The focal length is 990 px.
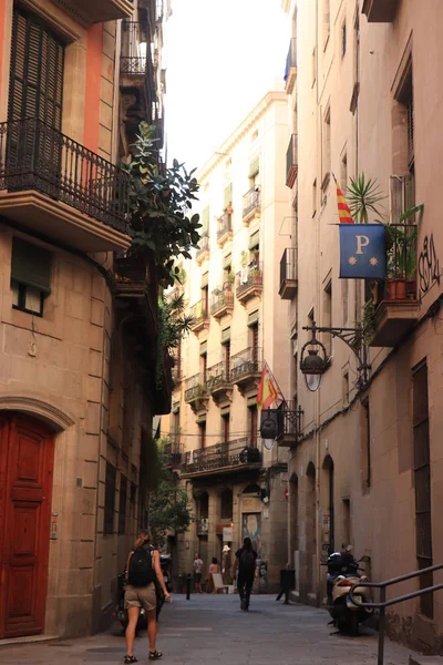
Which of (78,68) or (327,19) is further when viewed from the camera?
(327,19)

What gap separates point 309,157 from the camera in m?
29.1

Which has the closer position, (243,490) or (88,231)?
(88,231)

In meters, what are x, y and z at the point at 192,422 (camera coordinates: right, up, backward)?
(-1.62, -4.99, -54.88)

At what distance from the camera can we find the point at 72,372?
14.1 metres

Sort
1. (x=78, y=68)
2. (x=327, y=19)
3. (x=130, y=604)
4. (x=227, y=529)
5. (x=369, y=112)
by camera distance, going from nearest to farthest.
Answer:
(x=130, y=604)
(x=78, y=68)
(x=369, y=112)
(x=327, y=19)
(x=227, y=529)

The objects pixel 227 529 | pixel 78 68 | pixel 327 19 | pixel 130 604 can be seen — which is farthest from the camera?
pixel 227 529

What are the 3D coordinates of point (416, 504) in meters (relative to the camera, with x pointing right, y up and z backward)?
(2.60, -2.29, -13.21)

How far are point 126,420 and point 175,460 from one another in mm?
34200

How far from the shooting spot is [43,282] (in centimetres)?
1363

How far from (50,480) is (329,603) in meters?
5.13

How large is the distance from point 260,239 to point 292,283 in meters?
14.9

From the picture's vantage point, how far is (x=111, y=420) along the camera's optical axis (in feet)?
61.7

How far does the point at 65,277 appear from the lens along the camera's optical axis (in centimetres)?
1413

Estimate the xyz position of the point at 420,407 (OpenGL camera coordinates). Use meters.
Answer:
(2.65, -1.00, -13.25)

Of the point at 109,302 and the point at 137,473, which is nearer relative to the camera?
the point at 109,302

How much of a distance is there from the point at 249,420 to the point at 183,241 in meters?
29.9

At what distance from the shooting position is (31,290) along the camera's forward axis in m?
13.5

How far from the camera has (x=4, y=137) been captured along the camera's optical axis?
12883mm

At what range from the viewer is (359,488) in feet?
61.4

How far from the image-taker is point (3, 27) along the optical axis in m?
13.2

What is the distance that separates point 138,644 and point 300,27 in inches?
928

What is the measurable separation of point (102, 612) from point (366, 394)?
19.6 feet
